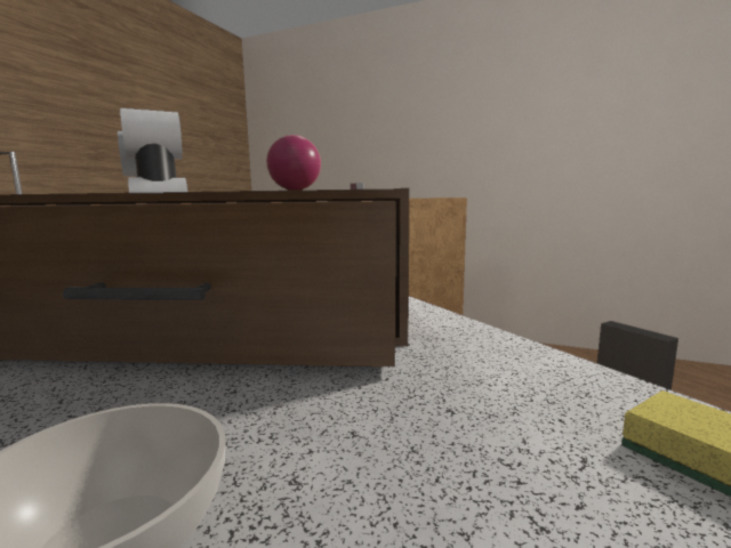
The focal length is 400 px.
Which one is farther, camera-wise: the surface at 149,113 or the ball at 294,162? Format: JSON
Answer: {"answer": "surface at 149,113"}
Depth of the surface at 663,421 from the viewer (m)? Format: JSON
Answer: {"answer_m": 0.258}
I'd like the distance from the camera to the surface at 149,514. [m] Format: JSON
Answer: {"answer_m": 0.216}
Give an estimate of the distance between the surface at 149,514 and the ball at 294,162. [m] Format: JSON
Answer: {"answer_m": 0.360}
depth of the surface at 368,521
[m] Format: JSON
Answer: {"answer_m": 0.215}
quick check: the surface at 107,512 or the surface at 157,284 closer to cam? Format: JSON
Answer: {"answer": "surface at 107,512"}
